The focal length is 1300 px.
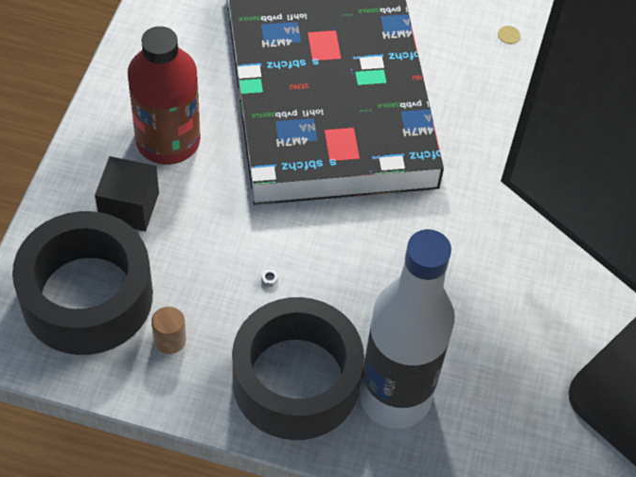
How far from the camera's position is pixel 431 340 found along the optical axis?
92.6 centimetres

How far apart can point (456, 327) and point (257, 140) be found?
0.793 ft

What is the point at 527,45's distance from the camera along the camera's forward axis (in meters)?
1.27

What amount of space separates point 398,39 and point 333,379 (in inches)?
13.61

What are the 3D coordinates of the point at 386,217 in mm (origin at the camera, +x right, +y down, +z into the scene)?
(61, -19, 1154)

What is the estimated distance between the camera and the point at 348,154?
1147 mm

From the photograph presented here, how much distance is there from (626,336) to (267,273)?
0.31 m

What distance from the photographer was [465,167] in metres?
1.19

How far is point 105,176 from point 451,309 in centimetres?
34.5

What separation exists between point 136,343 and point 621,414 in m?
0.40

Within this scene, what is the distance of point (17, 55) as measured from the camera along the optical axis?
7.479 feet

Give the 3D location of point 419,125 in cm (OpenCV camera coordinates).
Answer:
(9.2, -10.2, 116.8)

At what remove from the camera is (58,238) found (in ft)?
3.53

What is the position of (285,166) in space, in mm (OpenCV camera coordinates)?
(-29, -63, 1137)

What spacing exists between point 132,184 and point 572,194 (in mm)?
370

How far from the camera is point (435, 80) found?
48.76 inches

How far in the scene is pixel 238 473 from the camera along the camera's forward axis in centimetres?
189.0

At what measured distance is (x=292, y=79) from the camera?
46.81 inches
